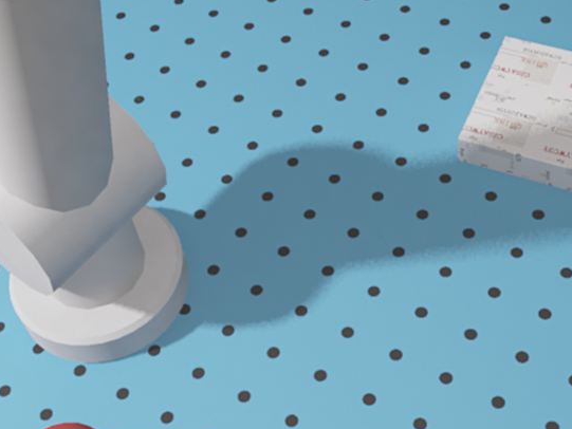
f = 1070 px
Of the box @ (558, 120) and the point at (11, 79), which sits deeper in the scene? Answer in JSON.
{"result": "box @ (558, 120)"}

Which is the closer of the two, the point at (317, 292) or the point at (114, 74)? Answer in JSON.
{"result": "point at (317, 292)"}

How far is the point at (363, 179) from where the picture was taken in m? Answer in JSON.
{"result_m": 0.896}

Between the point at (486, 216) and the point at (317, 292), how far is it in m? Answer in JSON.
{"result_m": 0.152}

